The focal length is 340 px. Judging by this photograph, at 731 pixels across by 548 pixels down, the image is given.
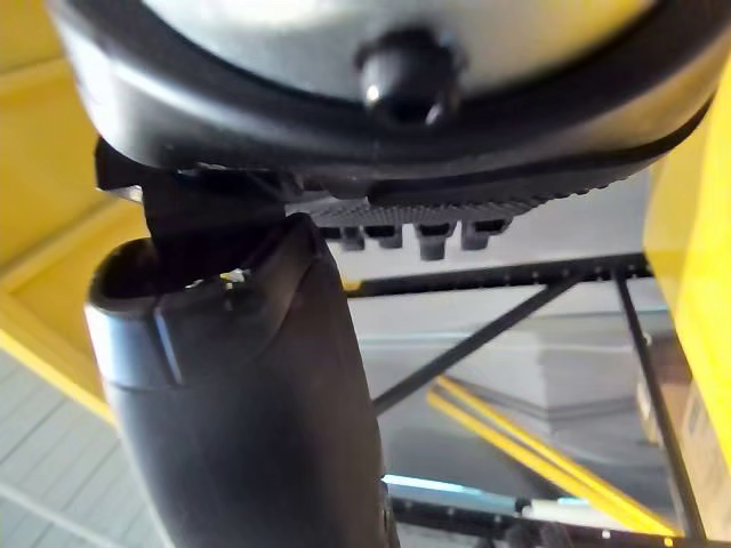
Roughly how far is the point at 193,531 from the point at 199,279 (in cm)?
5.0

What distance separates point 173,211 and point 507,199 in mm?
65

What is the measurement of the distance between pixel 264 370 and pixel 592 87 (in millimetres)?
67

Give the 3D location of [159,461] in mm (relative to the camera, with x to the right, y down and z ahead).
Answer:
(-38, 33, 62)

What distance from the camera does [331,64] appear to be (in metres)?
0.05

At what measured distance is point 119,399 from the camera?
60 millimetres

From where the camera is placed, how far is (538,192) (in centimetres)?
6.3

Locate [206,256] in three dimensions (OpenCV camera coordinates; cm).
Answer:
(-3.2, -0.4, 6.7)

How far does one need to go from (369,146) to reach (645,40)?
4.0 cm

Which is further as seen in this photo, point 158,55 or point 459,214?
point 459,214

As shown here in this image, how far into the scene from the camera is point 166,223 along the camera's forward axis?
2.66 inches

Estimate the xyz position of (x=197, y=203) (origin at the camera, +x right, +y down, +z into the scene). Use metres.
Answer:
(-0.034, -0.015, 0.067)

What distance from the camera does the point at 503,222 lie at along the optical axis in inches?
3.33

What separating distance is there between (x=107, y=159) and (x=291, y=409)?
0.202 ft

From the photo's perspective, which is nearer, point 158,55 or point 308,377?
point 158,55

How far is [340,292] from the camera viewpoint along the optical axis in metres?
0.09

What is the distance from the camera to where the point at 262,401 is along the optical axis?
0.06 metres

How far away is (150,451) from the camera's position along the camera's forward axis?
62 mm

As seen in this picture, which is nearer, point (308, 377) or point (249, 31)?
point (249, 31)

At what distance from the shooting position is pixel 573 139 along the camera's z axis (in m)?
0.05

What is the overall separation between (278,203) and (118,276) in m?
0.03
